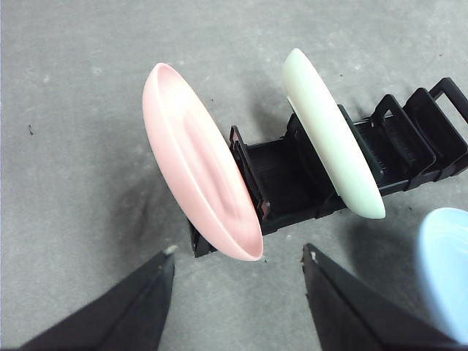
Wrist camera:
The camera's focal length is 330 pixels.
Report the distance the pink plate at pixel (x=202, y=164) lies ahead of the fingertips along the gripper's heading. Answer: 24.4 cm
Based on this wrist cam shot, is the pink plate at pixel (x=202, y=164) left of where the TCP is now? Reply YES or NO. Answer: YES
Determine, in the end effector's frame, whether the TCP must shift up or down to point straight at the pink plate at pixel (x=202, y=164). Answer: down
